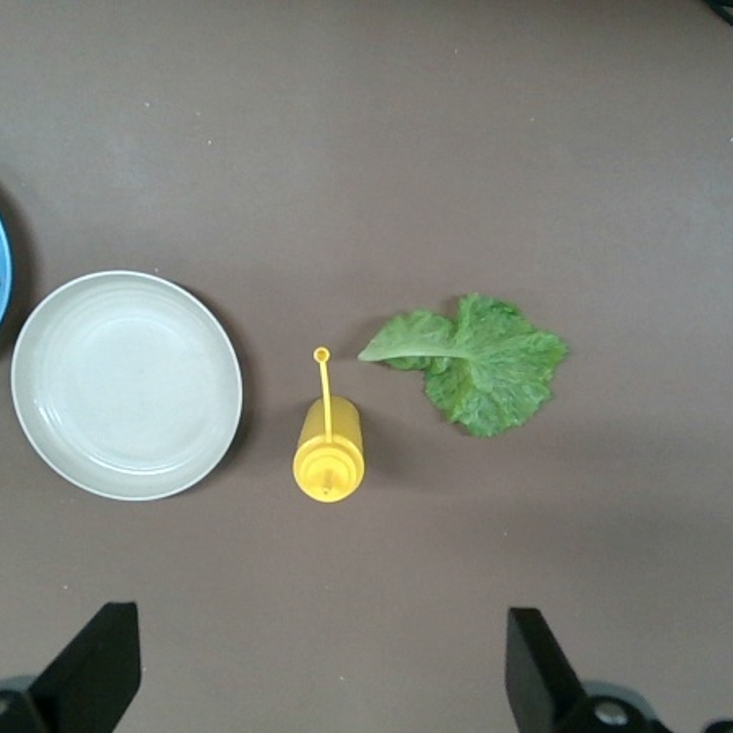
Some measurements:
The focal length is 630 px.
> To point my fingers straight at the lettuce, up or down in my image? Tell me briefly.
It's up.
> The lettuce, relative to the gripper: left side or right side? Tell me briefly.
I'm going with right.
